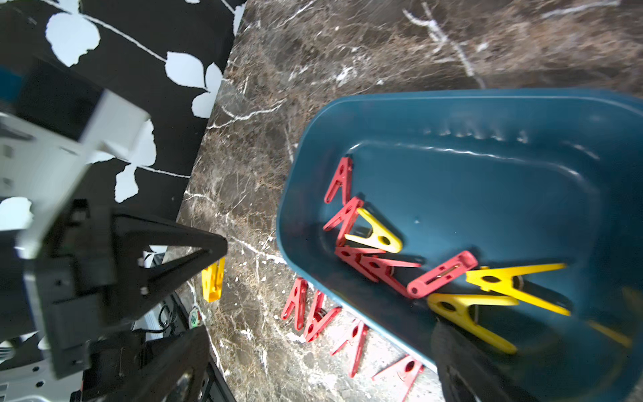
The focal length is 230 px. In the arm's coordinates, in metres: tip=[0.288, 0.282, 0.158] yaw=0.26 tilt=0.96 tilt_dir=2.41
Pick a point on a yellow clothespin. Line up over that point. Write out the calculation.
Yellow clothespin: pixel (492, 279)
Going straight down, the gripper lands at: (406, 309)
Gap right in the image ≈ 0.060 m
Gap up in the image ≈ 0.021 m
Image right, in the arm's axes = (cos(yaw), sin(yaw)) = (cos(0.26), sin(0.26)) = (0.966, 0.257)
Image up, in the arm's axes = (-sin(yaw), cos(yaw)) = (-0.257, 0.966)
Move = gap right · image right + gap up · image up = 0.060 · (0.966, 0.257) + 0.021 · (-0.257, 0.966) = (0.053, 0.036) m
New position = tip + move = (0.288, 0.282) + (0.053, 0.036) = (0.341, 0.318) m
Length of the move = √(0.053² + 0.036²) = 0.064 m
Lined up before moving (within 0.02 m)? 0.064 ≥ 0.02, so no
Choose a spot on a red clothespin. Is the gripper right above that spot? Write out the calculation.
Red clothespin: pixel (427, 283)
Going straight down, the gripper lands at: (406, 309)
Gap right in the image ≈ 0.017 m
Gap up in the image ≈ 0.018 m
Image right, in the arm's axes = (cos(yaw), sin(yaw)) = (cos(0.26), sin(0.26)) = (0.966, 0.257)
Image up, in the arm's axes = (-sin(yaw), cos(yaw)) = (-0.257, 0.966)
Move = gap right · image right + gap up · image up = 0.017 · (0.966, 0.257) + 0.018 · (-0.257, 0.966) = (0.012, 0.022) m
New position = tip + move = (0.288, 0.282) + (0.012, 0.022) = (0.300, 0.304) m
Length of the move = √(0.012² + 0.022²) = 0.025 m
Lined up (within 0.02 m)? 0.025 ≥ 0.02, so no
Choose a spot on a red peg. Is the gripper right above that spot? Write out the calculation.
Red peg: pixel (345, 168)
Going straight down, the gripper lands at: (406, 309)
Gap right in the image ≈ -0.059 m
Gap up in the image ≈ 0.136 m
Image right, in the arm's axes = (cos(yaw), sin(yaw)) = (cos(0.26), sin(0.26)) = (0.966, 0.257)
Image up, in the arm's axes = (-sin(yaw), cos(yaw)) = (-0.257, 0.966)
Move = gap right · image right + gap up · image up = -0.059 · (0.966, 0.257) + 0.136 · (-0.257, 0.966) = (-0.092, 0.116) m
New position = tip + move = (0.288, 0.282) + (-0.092, 0.116) = (0.196, 0.398) m
Length of the move = √((-0.092)² + 0.116²) = 0.148 m
Lined up (within 0.02 m)? 0.148 ≥ 0.02, so no
